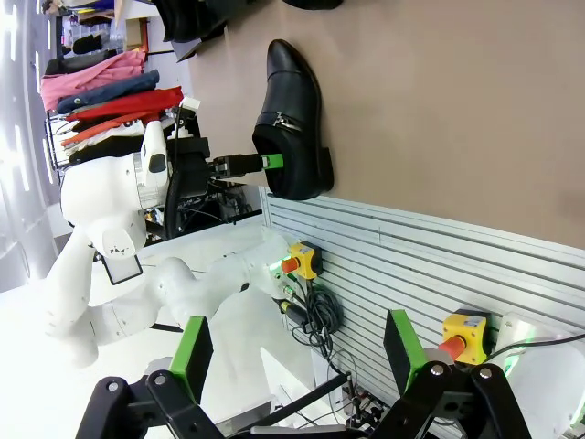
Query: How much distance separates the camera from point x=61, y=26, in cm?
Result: 386.1
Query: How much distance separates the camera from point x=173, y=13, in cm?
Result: 54.2
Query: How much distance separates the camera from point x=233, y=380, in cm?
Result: 137.7
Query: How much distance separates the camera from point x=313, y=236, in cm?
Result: 88.9
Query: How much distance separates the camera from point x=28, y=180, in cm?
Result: 384.0
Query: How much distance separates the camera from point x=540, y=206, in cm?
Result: 26.5
